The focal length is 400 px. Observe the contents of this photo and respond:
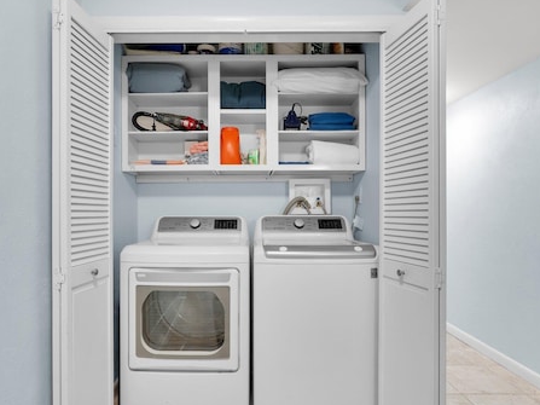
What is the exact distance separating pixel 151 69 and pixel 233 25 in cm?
76

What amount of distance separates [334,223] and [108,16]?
5.83 ft

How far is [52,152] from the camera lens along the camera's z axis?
1.67 metres

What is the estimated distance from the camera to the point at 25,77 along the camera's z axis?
155 centimetres

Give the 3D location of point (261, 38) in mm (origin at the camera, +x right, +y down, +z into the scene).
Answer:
(-49, -893, 2191)

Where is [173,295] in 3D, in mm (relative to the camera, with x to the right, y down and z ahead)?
(-534, 512, 2183)

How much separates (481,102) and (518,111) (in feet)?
1.97

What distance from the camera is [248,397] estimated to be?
2193 millimetres

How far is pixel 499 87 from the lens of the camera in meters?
3.40

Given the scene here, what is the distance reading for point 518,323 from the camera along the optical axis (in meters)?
3.09

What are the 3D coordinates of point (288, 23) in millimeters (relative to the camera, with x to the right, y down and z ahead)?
(91, -932, 2110)

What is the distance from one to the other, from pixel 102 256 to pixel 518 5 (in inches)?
99.8

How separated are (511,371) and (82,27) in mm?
3616

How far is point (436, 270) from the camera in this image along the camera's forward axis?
173 cm

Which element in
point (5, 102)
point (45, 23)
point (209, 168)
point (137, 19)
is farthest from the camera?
point (209, 168)

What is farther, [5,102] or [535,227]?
[535,227]

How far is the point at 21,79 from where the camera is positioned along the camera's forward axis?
1.52 m

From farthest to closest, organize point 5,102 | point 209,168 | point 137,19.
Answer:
point 209,168 → point 137,19 → point 5,102

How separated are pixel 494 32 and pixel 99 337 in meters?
2.86

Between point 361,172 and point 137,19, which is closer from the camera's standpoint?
point 137,19

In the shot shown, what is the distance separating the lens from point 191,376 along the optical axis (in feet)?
7.01

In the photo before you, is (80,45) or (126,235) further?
(126,235)

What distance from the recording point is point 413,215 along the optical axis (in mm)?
1878
